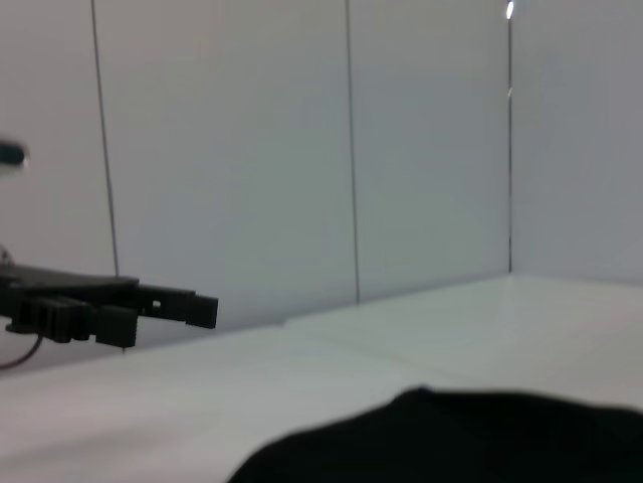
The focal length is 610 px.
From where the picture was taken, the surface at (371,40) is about 1.01 metres away.
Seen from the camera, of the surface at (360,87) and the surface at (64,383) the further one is the surface at (360,87).
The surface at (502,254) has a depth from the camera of 1.23 metres.
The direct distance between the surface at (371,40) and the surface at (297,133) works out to 0.21 metres.
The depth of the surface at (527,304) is 0.96 metres.
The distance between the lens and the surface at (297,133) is 0.95 metres.
